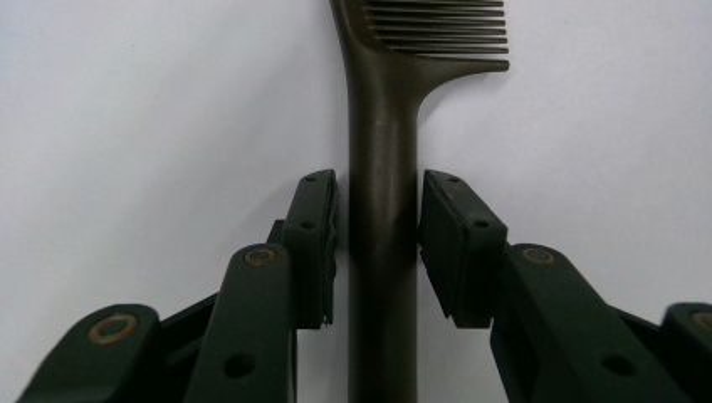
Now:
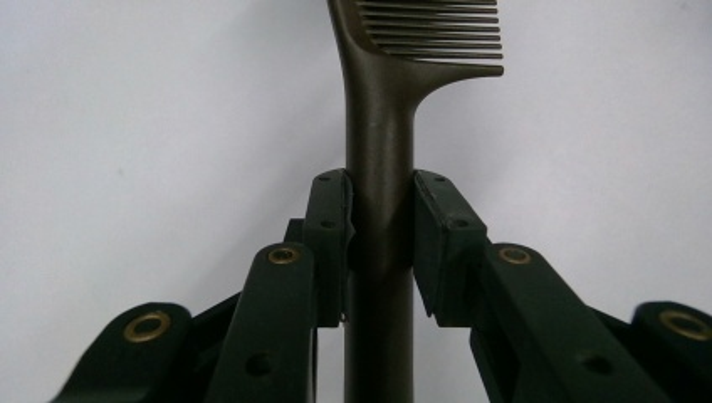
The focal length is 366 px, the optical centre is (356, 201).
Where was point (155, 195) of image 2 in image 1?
[55, 46]
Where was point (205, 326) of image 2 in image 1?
on the gripper
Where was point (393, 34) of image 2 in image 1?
moved
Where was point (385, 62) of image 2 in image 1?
moved
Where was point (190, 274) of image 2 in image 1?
[135, 163]
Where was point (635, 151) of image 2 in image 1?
out of view
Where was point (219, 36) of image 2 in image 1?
out of view
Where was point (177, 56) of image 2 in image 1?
out of view
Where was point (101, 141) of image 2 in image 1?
out of view
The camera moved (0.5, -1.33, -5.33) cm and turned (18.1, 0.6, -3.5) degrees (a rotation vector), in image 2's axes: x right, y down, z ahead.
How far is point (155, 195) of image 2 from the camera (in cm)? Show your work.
Same point in image 1: (55, 46)
Lens distortion: small
Without the rotation = (55, 46) rotated by (-18.1, -0.6, 3.5) degrees = (80, 153)
Disparity in x = 80 - 155 = -75 px
Pixels from centre = 80 - 356 = -276 px
Depth = (focal length * move right - pixels from centre * move ahead) / disparity = (366 * 0.5 - (-276) * (-5.33)) / (-75) = (183 - 1471.08) / (-75) = -1288.08 / (-75) = 17.2 cm
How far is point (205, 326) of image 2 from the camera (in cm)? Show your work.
Same point in image 1: it moves with the camera, so can't triangulate
Depth by eye ~ 6.5 cm
